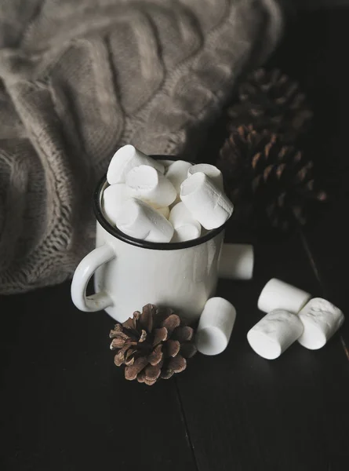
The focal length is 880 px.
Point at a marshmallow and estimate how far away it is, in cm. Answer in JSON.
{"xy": [205, 201], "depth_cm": 53.6}
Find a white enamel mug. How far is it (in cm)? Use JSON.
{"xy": [147, 272], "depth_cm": 55.2}
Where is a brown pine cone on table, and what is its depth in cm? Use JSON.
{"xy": [268, 180], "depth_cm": 65.6}
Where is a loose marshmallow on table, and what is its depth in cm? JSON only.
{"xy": [215, 326], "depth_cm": 57.2}
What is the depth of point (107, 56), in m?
0.663
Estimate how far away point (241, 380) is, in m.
0.572
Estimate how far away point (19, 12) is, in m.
0.694
